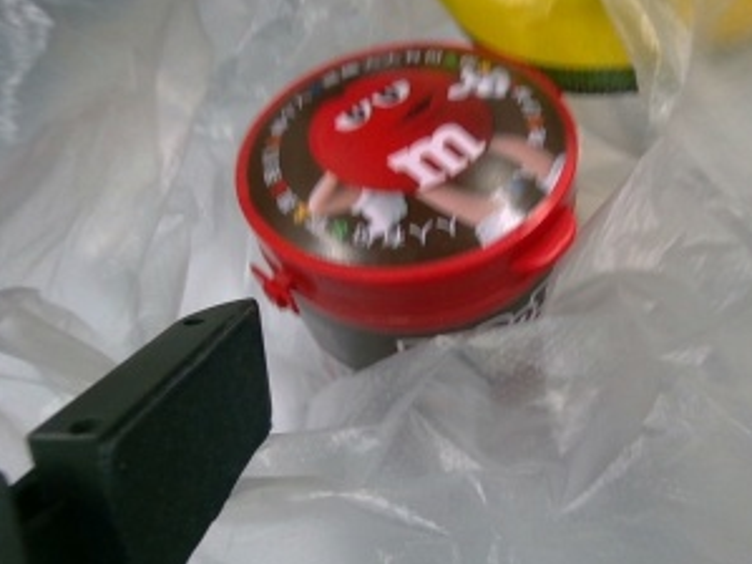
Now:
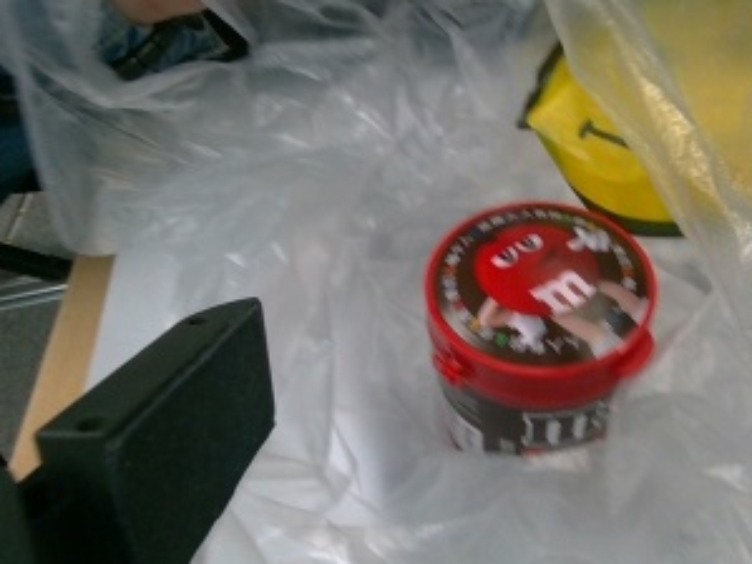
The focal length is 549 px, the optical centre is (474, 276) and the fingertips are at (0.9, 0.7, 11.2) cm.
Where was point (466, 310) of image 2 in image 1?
[290, 195]
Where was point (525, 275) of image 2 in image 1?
[380, 138]
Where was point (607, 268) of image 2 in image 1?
[504, 117]
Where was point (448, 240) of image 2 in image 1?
[280, 101]
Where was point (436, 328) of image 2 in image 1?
[250, 228]
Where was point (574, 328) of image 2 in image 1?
[451, 204]
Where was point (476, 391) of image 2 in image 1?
[321, 313]
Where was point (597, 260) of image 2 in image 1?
[490, 109]
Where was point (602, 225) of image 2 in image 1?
[502, 63]
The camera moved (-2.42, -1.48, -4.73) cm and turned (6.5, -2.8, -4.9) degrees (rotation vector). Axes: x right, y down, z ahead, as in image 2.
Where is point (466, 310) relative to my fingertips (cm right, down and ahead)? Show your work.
In image 1: (290, 195)
Lens distortion: small
Corrected for the turn = (290, 195) rotated by (-6.5, 2.8, 4.9) degrees = (326, 245)
Shift in x = 326 - 466 = -140 px
Pixels from centre = 326 - 474 = -148 px
Depth = (focal length × move right - pixels from centre × move ahead) / shift = (549 × (-2.42) - (-148) × (-4.73)) / (-140) = (-1328.58 - 700.04) / (-140) = -2028.62 / (-140) = 14.5 cm
Right of the camera = (x - centre x) × depth / focal length = (466 - 474) × 14.5 / 549 = -0.2 cm
Down from the camera = (y - centre y) × depth / focal length = (310 - 276) × 14.5 / 549 = 0.9 cm
Offset = (right, down, depth) - fingertips = (-0.2, 0.9, 14.5) - (0.9, 0.7, 11.2) = (-1.1, 0.2, 3.3) cm
Between the fingers? no
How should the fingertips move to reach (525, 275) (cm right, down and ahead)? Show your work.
In image 1: (380, 138)
Lens distortion: small
Corrected for the turn = (380, 138) rotated by (-6.5, 2.8, 4.9) degrees = (418, 197)
Shift in x = 418 - 525 = -107 px
Pixels from centre = 418 - 474 = -56 px
Depth = (focal length × move right - pixels from centre × move ahead) / shift = (549 × (-2.42) - (-56) × (-4.73)) / (-107) = (-1328.58 - 264.88) / (-107) = -1593.46 / (-107) = 14.9 cm
Right of the camera = (x - centre x) × depth / focal length = (525 - 474) × 14.9 / 549 = 1.4 cm
Down from the camera = (y - centre y) × depth / focal length = (275 - 276) × 14.9 / 549 = 0.0 cm
Offset = (right, down, depth) - fingertips = (1.4, 0.0, 14.9) - (0.9, 0.7, 11.2) = (0.5, -0.7, 3.7) cm
Between the fingers? no
